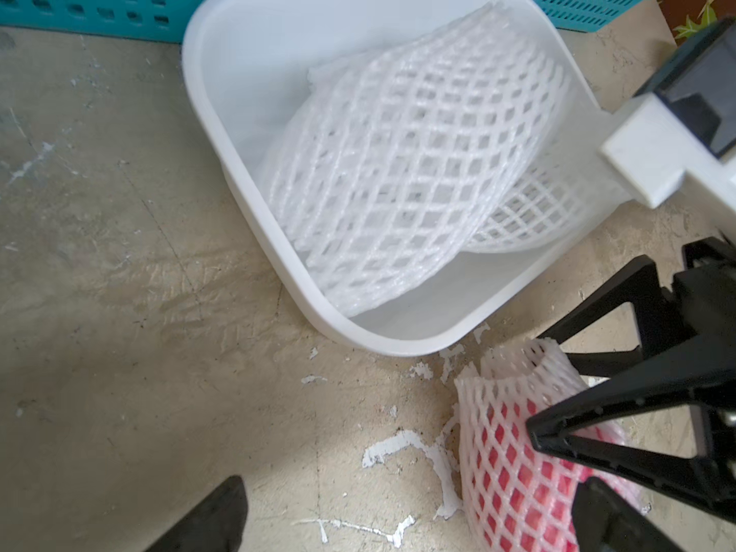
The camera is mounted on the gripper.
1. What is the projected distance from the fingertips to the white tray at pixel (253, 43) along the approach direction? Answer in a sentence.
Only counting the approach direction, the white tray is forward of the fingertip plane by 12.1 centimeters.
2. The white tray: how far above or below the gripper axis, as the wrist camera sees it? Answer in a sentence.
In the gripper's frame, the white tray sits relative to its pointing line, up or down, at 11.5 centimeters up.
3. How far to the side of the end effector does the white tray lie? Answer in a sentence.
Laterally, the white tray lies away from the gripper tips by 7.0 centimeters to the left.
